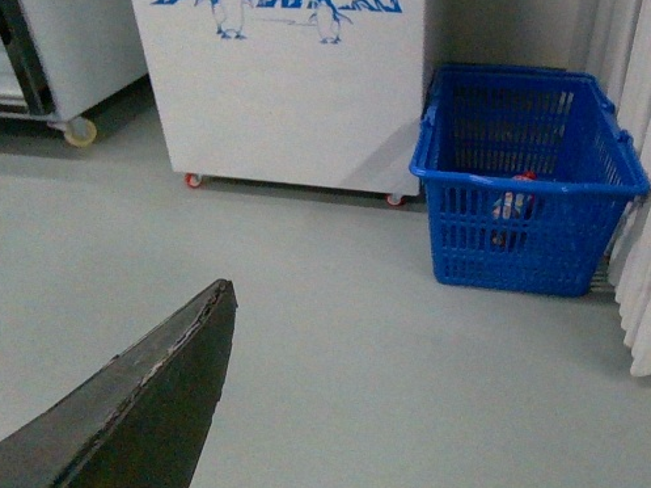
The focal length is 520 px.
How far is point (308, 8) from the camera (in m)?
0.84
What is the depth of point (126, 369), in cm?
7.4
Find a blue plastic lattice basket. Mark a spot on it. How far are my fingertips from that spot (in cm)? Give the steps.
Where the fingertips would meet: at (442, 300), depth ≈ 10.0 cm
Blue plastic lattice basket: at (481, 239), depth ≈ 84.5 cm
Ahead = object depth - fingertip depth = 84.5 - 10.0 = 74.5 cm
Right of the fingertips ≈ 12.1 cm
Down from the fingertips ≈ 6.8 cm
Total distance = √(ahead² + right² + down²) = √(74.5² + 12.1² + 6.8²) = 75.8 cm
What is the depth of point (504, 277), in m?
0.87
